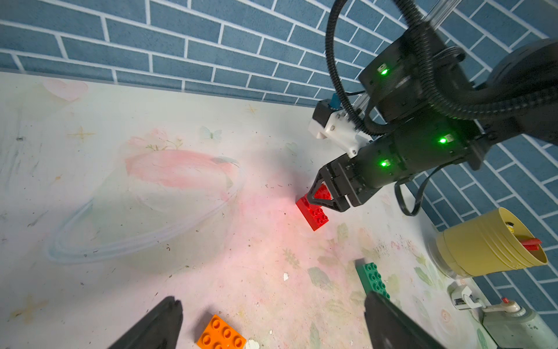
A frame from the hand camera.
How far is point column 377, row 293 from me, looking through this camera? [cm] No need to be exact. 9 centimetres from the camera.
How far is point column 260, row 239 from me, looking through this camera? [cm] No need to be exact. 32 centimetres from the camera.
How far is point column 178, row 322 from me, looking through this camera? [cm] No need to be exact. 9 centimetres from the camera.
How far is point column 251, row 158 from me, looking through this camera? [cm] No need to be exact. 40 centimetres from the camera.
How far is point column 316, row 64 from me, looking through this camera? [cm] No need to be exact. 52 centimetres from the camera.
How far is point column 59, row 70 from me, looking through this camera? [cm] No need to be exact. 33 centimetres from the camera.
